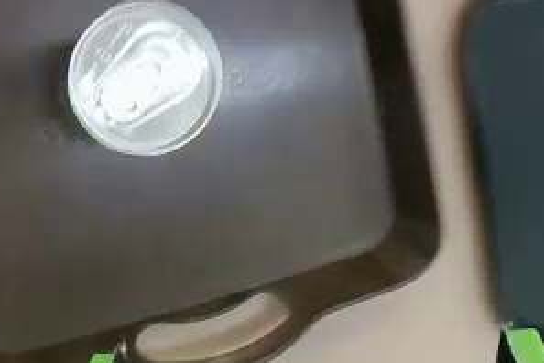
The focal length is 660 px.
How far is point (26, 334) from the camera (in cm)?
32.8
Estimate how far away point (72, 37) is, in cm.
32.6
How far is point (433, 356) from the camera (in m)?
0.418
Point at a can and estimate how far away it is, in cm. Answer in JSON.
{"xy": [145, 77], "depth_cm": 22.0}
